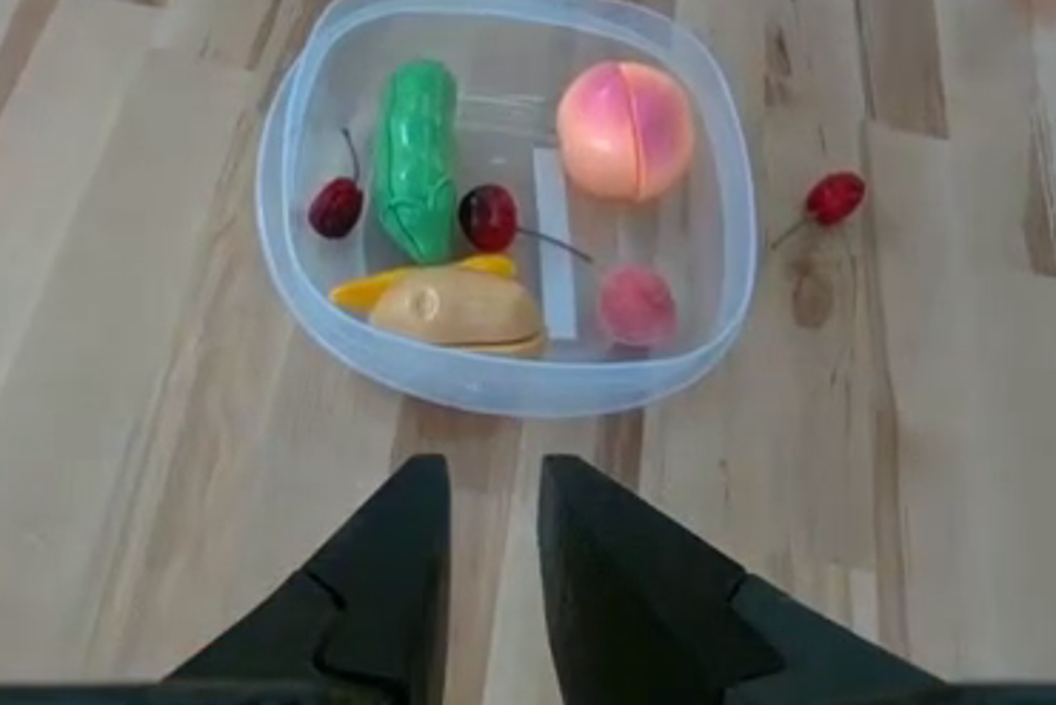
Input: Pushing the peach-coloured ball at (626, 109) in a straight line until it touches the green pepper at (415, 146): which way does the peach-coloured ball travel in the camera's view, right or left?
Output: Left.
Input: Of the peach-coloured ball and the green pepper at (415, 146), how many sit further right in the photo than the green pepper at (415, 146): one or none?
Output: One.
